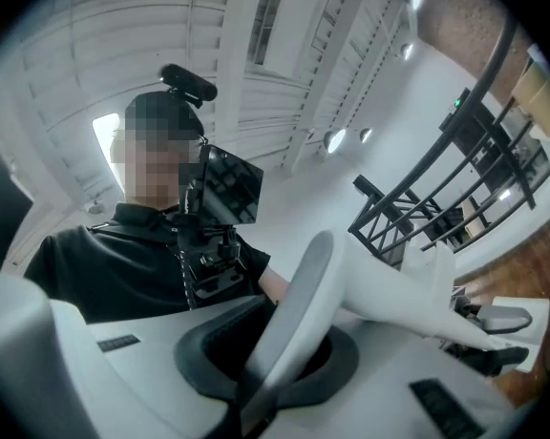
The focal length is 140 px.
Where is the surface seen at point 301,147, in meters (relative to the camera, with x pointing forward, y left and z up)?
(2.985, -0.581, 1.587)

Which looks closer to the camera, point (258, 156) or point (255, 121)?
point (255, 121)

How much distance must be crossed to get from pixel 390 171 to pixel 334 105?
2917mm

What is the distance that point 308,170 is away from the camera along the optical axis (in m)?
3.997

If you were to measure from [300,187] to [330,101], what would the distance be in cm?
230.0

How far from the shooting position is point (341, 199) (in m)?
3.725

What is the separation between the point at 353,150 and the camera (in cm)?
479.1

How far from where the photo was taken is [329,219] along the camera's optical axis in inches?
127.47

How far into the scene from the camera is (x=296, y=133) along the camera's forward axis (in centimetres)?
285.5

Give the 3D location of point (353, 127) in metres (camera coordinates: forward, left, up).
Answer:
(4.400, -2.853, 3.344)

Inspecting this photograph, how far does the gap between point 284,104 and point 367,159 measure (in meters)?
4.021

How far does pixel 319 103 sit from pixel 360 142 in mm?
3288

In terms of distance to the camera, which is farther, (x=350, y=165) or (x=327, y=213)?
(x=350, y=165)

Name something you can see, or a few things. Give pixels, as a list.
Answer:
- white shaft (393, 291)

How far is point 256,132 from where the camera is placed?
222.7cm

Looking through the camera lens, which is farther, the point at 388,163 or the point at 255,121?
the point at 388,163

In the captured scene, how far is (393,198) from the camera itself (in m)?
0.961

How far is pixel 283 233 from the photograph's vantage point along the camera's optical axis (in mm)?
2749
